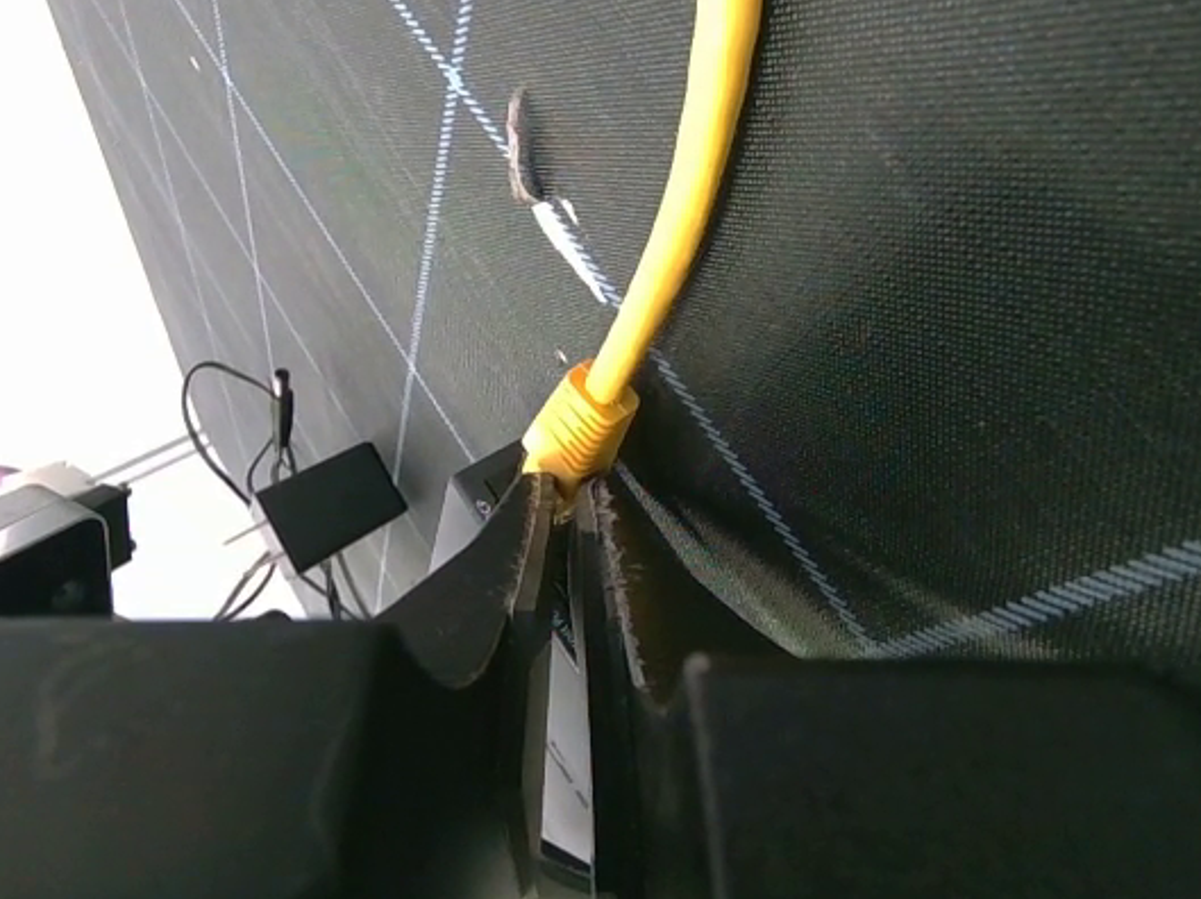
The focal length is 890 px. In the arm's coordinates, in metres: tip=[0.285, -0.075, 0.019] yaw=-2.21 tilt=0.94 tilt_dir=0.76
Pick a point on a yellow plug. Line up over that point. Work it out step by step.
Yellow plug: pixel (586, 421)
Going straight down, the gripper lands at: (626, 459)
Gap right in the image ≈ 0.004 m
Gap up in the image ≈ 0.019 m
Image right, in the arm's axes = (cos(yaw), sin(yaw)) = (cos(-2.21), sin(-2.21)) = (-0.597, -0.803)
Image up, in the arm's axes = (-sin(yaw), cos(yaw)) = (0.803, -0.597)
Move = gap right × image right + gap up × image up = 0.004 × (-0.597, -0.803) + 0.019 × (0.803, -0.597) = (0.013, -0.015) m
New position = tip + move = (0.285, -0.075) + (0.013, -0.015) = (0.298, -0.090) m
Length of the move = √(0.013² + (-0.015)²) = 0.01985 m
Lined up already (within 0.02 m)? 0.01985 < 0.02, so yes
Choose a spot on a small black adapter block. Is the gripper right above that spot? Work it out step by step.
Small black adapter block: pixel (334, 505)
Going straight down, the gripper lands at: (626, 459)
Gap right in the image ≈ -0.130 m
Gap up in the image ≈ -0.124 m
Image right, in the arm's axes = (cos(yaw), sin(yaw)) = (cos(-2.21), sin(-2.21)) = (-0.597, -0.803)
Image up, in the arm's axes = (-sin(yaw), cos(yaw)) = (0.803, -0.597)
Move = gap right × image right + gap up × image up = -0.130 × (-0.597, -0.803) + (-0.124) × (0.803, -0.597) = (-0.022, 0.178) m
New position = tip + move = (0.285, -0.075) + (-0.022, 0.178) = (0.263, 0.103) m
Length of the move = √((-0.022)² + 0.178²) = 0.179 m
Lined up (within 0.02 m)? 0.179 ≥ 0.02, so no
